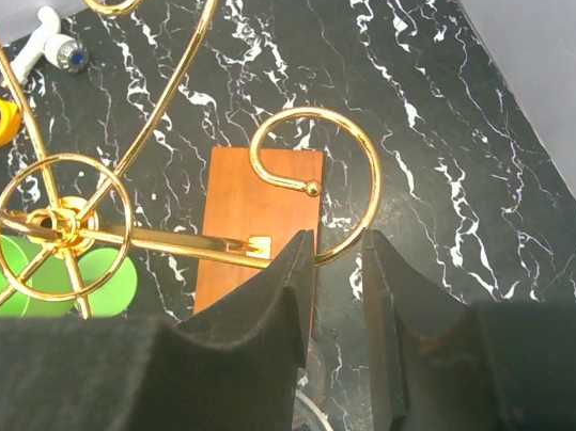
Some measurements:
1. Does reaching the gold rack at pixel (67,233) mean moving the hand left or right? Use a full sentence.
Horizontally, the gold rack at pixel (67,233) is offset from the gripper to the left.
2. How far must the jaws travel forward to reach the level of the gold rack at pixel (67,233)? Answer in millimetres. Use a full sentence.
The approach depth from the fingertips to the gold rack at pixel (67,233) is about 24 mm.
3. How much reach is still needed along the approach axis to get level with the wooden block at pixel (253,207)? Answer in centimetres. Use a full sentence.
The remaining forward travel before the fingers are even with the wooden block at pixel (253,207) is 20.6 cm.
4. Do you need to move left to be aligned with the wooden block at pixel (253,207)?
yes
